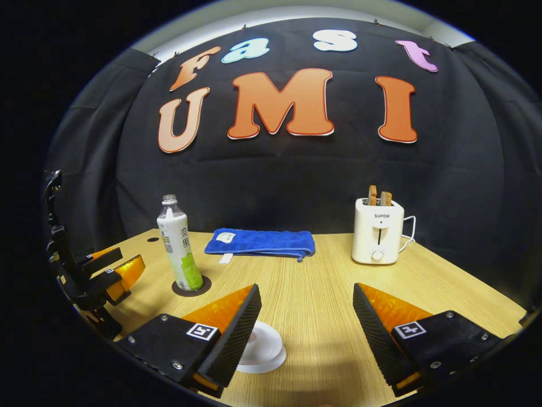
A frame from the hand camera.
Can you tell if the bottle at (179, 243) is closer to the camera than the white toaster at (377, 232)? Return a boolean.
true
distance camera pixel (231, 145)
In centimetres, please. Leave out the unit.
64.7
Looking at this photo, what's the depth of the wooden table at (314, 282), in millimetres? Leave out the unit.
362
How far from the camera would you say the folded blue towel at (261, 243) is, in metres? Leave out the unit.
0.569
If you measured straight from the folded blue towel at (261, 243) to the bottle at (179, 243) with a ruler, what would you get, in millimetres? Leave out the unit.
295
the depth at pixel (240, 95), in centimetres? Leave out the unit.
58.1
